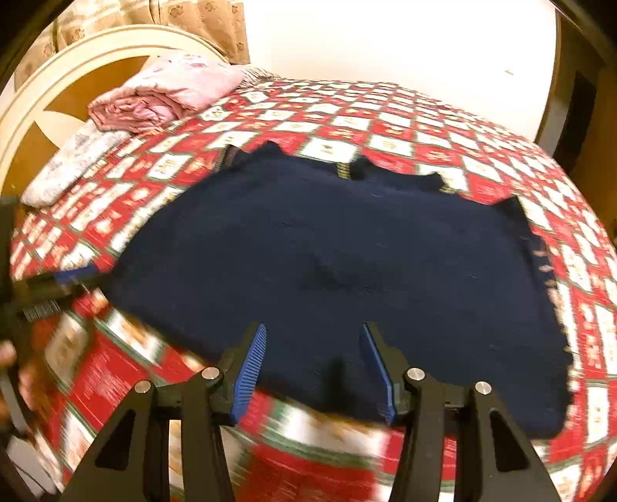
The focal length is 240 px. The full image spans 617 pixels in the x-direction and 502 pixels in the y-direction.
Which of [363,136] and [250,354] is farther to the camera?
[363,136]

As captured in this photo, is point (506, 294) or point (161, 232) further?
point (161, 232)

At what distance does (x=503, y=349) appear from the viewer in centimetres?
14.0

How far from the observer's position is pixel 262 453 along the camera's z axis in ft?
0.357

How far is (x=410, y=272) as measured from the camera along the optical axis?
19.2 cm

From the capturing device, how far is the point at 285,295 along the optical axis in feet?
0.596

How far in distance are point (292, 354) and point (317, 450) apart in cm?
7.1

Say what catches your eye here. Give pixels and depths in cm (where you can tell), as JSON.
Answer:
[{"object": "pale pillow", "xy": [71, 164]}, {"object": "rolled pink blanket", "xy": [165, 94], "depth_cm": 53.8}, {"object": "navy sweater", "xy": [346, 270], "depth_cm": 19.4}]

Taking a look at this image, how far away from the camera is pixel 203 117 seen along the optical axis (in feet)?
1.806

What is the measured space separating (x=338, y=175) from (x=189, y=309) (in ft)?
0.787

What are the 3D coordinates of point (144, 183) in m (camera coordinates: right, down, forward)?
(-0.298, -0.128, 0.349)

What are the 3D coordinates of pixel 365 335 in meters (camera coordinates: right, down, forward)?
(0.026, 0.038, 0.101)

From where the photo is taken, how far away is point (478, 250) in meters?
0.201

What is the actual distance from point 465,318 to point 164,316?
251 millimetres

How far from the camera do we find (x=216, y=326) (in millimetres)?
164

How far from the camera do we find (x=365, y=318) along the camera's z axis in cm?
17.2

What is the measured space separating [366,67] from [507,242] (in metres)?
1.808

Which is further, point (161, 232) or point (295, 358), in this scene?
point (161, 232)
